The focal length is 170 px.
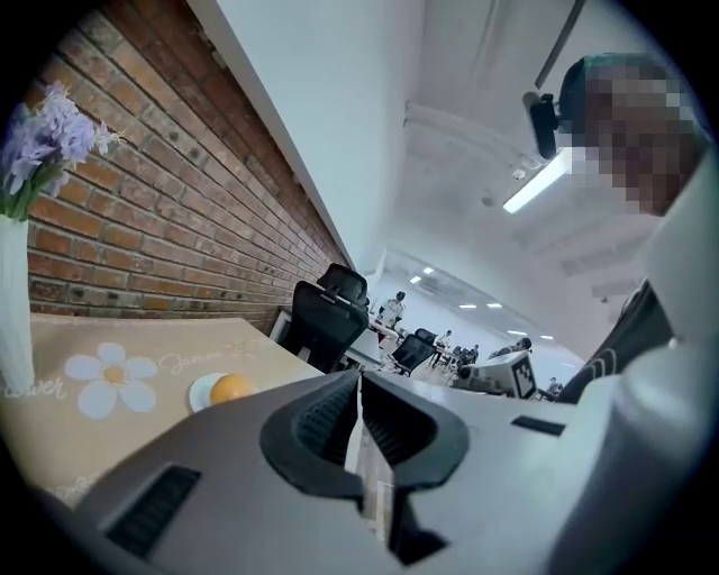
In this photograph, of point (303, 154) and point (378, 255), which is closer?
point (303, 154)

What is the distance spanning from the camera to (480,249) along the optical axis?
9.030 feet

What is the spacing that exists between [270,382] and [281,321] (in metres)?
0.87

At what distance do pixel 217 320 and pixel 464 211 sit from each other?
3432mm

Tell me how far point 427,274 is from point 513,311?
3034mm

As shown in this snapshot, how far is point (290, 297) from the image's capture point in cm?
130.0

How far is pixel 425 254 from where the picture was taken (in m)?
2.86

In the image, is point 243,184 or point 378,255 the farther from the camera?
point 378,255

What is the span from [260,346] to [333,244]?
1.27 metres

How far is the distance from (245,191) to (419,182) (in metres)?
2.74

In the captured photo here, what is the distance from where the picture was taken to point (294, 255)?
1.10m

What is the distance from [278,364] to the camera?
19.22 inches

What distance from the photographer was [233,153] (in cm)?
40.6

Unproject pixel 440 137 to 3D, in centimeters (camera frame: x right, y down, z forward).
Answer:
(95.9, -177.4, 149.7)

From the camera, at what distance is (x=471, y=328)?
5.16 meters

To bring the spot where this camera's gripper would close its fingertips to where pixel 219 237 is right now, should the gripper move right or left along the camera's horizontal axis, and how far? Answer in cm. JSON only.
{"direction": "left", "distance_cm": 54.5}

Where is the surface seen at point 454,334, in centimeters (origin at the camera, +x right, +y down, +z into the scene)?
(322.0, 157.5, 522.6)

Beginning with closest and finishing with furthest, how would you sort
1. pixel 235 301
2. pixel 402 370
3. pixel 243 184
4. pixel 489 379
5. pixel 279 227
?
pixel 489 379
pixel 243 184
pixel 235 301
pixel 279 227
pixel 402 370

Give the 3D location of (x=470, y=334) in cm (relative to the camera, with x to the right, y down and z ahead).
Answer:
(381.3, 160.0, 515.2)

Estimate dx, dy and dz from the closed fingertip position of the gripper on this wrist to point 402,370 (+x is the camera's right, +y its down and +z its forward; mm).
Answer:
(465, 849, 1613)

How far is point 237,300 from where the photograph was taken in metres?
0.76

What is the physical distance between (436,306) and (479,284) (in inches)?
108.74

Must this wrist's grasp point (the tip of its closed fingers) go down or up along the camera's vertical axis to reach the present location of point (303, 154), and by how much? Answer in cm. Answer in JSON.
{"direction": "up", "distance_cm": 57.9}

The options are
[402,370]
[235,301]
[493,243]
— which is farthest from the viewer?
[493,243]

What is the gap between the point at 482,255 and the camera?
8.993 ft

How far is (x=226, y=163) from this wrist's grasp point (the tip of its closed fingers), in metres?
0.72

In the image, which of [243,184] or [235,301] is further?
[235,301]
